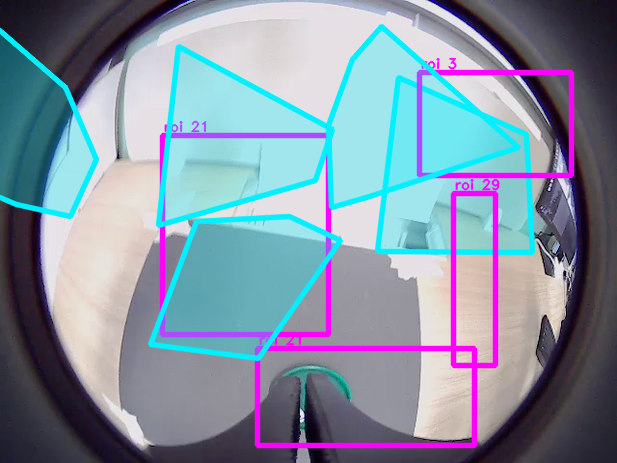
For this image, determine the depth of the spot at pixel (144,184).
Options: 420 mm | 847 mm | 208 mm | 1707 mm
420 mm

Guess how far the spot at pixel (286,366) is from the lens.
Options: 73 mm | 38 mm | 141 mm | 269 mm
269 mm

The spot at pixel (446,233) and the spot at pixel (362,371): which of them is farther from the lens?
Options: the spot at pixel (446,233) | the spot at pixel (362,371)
the spot at pixel (446,233)

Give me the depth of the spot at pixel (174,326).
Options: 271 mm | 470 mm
271 mm

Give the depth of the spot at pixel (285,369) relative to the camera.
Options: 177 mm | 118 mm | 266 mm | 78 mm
266 mm

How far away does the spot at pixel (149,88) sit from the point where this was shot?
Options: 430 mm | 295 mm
295 mm

